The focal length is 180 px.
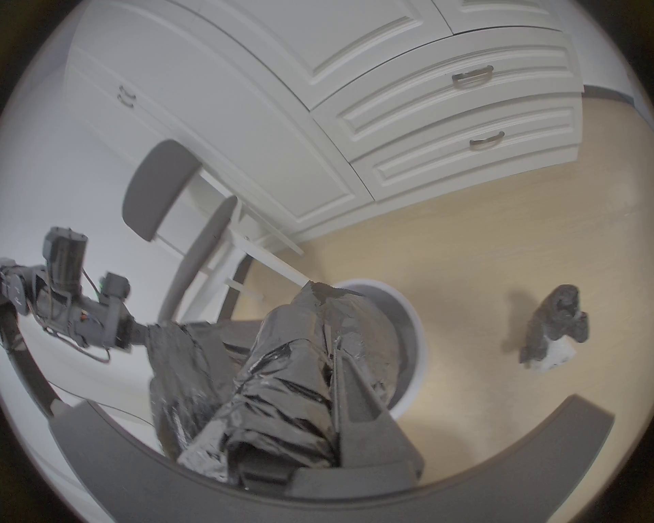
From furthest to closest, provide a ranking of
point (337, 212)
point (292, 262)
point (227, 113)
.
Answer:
point (292, 262), point (337, 212), point (227, 113)

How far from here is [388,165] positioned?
0.48 meters

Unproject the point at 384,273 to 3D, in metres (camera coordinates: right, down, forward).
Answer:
(0.180, 0.034, 0.540)

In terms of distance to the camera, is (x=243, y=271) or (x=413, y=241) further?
(x=243, y=271)

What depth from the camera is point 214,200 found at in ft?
2.35

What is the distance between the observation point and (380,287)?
25.4 cm

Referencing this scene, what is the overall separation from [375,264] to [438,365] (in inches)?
13.86

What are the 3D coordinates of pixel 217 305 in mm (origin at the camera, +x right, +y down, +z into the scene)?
(-701, 280, 1006)

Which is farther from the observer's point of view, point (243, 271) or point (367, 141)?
point (243, 271)

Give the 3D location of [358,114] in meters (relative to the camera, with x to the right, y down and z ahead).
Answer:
(0.079, -0.368, 0.360)

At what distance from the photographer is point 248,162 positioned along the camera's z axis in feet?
1.74

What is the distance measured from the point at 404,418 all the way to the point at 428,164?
2.209ft

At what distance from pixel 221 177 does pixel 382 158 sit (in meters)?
0.60

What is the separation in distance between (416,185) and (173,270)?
1.26m

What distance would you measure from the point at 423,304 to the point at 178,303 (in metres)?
0.60

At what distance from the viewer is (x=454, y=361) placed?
0.30 metres

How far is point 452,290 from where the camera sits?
383mm

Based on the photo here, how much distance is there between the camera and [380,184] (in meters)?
0.54

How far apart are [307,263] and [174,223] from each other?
728mm

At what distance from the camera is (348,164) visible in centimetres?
50.2

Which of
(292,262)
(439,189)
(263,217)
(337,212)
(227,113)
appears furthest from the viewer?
(292,262)

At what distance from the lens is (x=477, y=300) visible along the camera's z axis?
1.091 ft

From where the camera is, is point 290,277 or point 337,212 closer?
point 290,277
